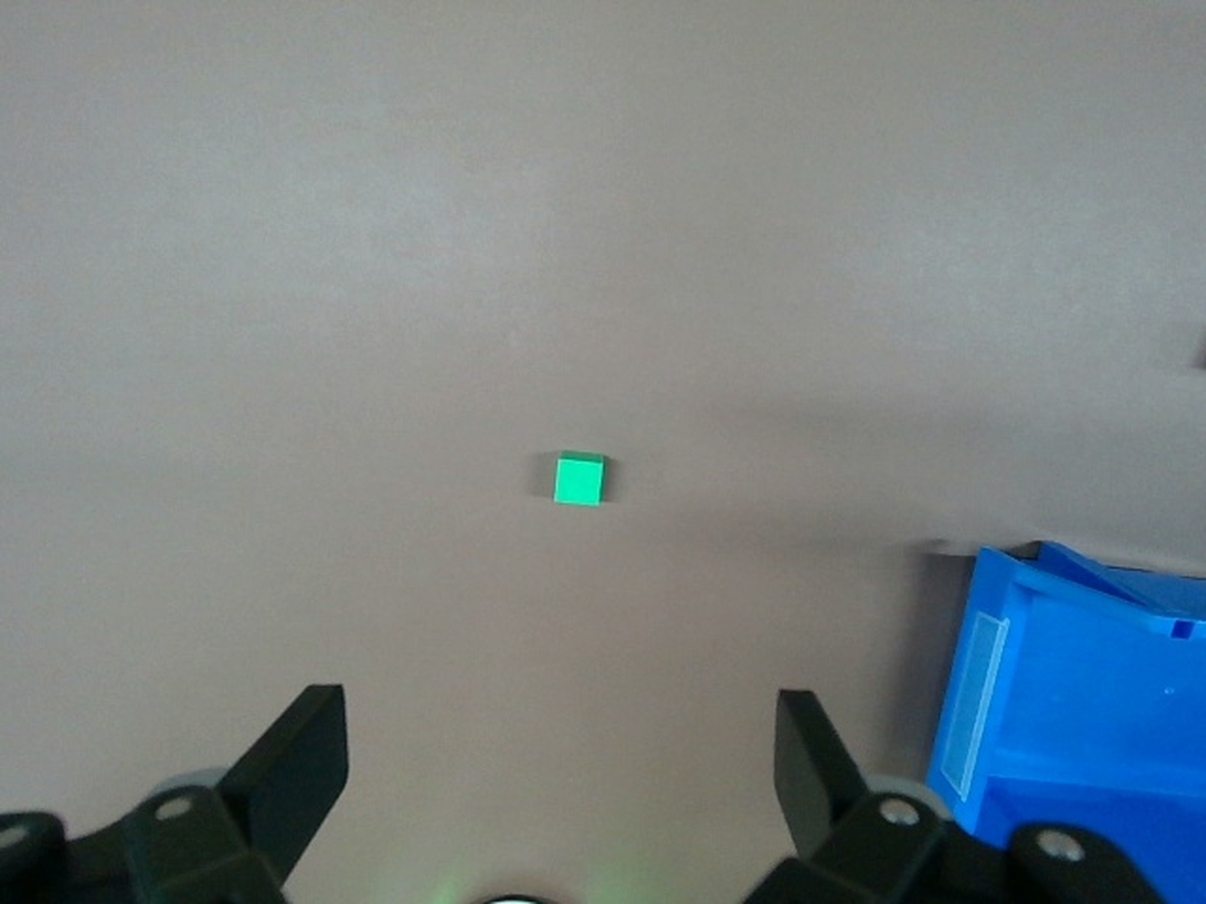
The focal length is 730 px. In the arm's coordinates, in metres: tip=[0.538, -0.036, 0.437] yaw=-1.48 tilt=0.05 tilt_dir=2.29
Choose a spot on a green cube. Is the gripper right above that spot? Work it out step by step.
Green cube: pixel (579, 479)
Where the gripper would land: (619, 472)
Offset right in the image ≈ -0.029 m
Offset up in the image ≈ 0.001 m
Image right, in the arm's axes = (cos(yaw), sin(yaw)) = (cos(-1.48), sin(-1.48)) = (0.091, -0.996)
Image up, in the arm's axes = (-sin(yaw), cos(yaw)) = (0.996, 0.091)
Move = offset right × image right + offset up × image up = -0.029 × (0.091, -0.996) + 0.001 × (0.996, 0.091) = (-0.002, 0.029) m
New position = tip + move = (0.538, -0.036) + (-0.002, 0.029) = (0.536, -0.007) m
Length of the move = √((-0.002)² + 0.029²) = 0.029 m
Lined up (within 0.02 m)? 0.029 ≥ 0.02, so no
